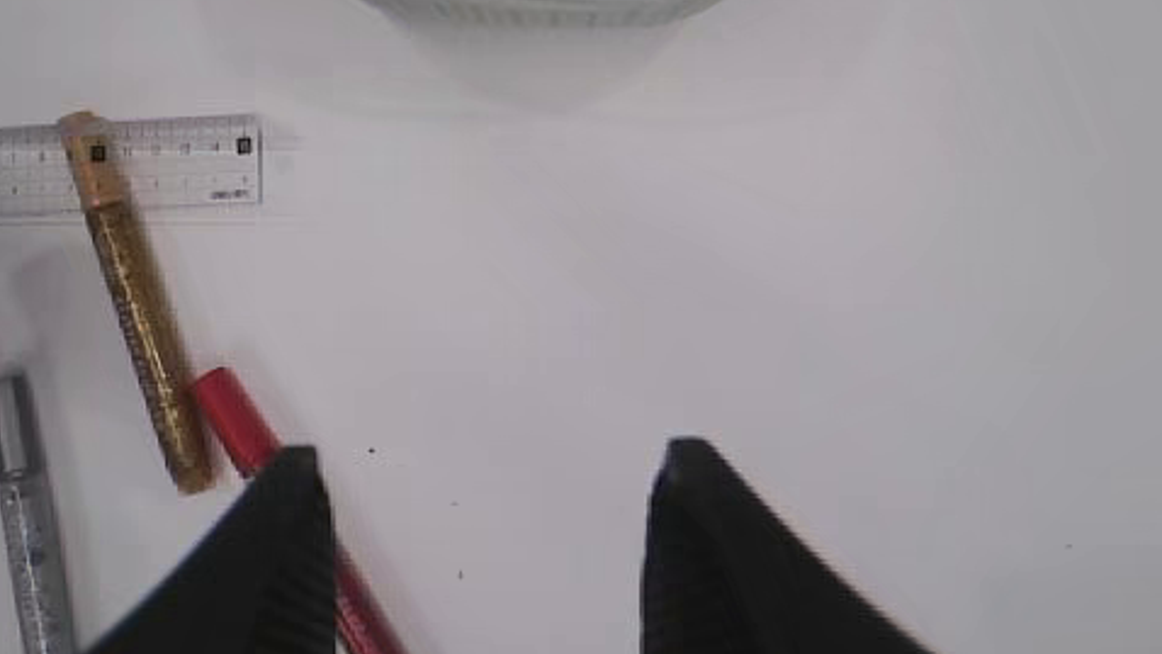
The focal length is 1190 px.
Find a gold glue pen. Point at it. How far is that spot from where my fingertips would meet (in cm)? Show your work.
Where the fingertips would meet: pixel (482, 477), depth ≈ 12.1 cm
Gold glue pen: pixel (125, 254), depth ≈ 38.7 cm
Ahead = object depth - fingertip depth = 38.7 - 12.1 = 26.6 cm
Right of the fingertips ≈ -11.8 cm
Down from the fingertips ≈ -1.7 cm
Straight-line distance = sqrt(ahead^2 + right^2 + down^2) = sqrt(26.6^2 + (-11.8)^2 + (-1.7)^2) = 29.1 cm
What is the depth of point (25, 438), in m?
0.395
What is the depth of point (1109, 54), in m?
0.382
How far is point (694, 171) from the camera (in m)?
0.390
